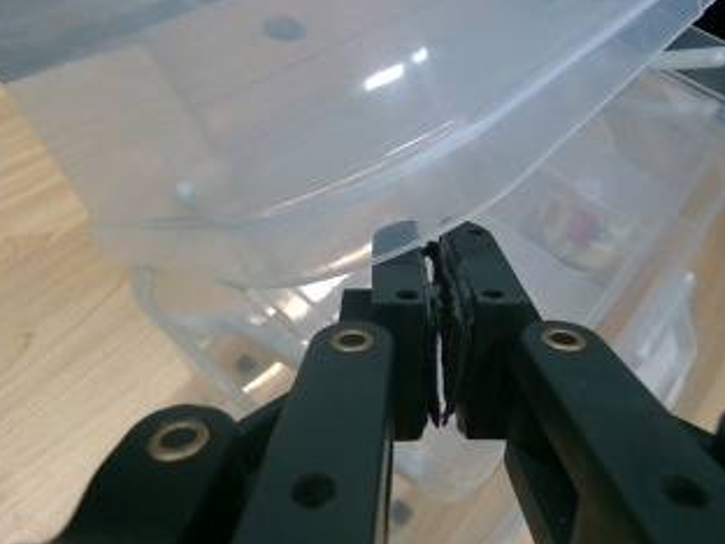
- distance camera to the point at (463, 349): 8.4 centimetres
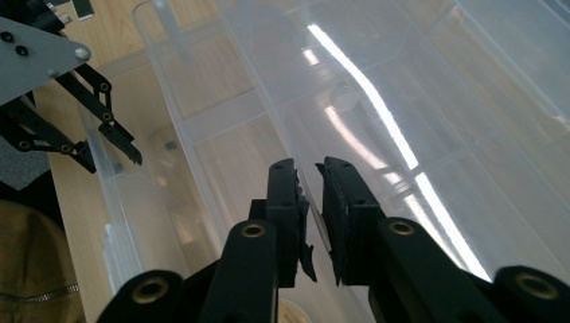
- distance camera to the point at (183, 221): 29.7 centimetres
